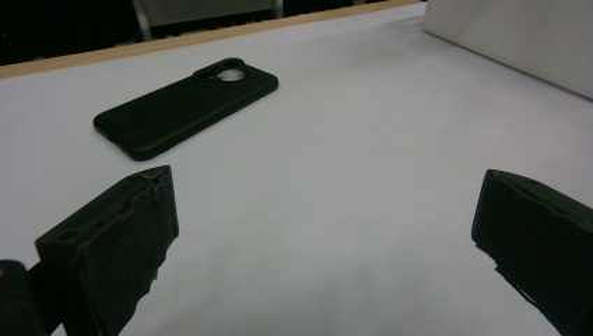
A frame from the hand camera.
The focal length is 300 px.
Find the distance between the point at 276,247 and the camera. Round it. -> ~18 centimetres
Now determine: the point at 567,129 or the point at 93,49, which is farther from the camera? -> the point at 93,49
Given 14 centimetres, is the point at 383,147 nearer the camera than that? Reply YES or NO. -> NO
The point at 409,135 is less than 20 centimetres from camera, true? Reply YES or NO. -> NO
Tell me by how much the point at 462,192 is farther from the camera than the point at 255,317. Round it. -> ~7 centimetres
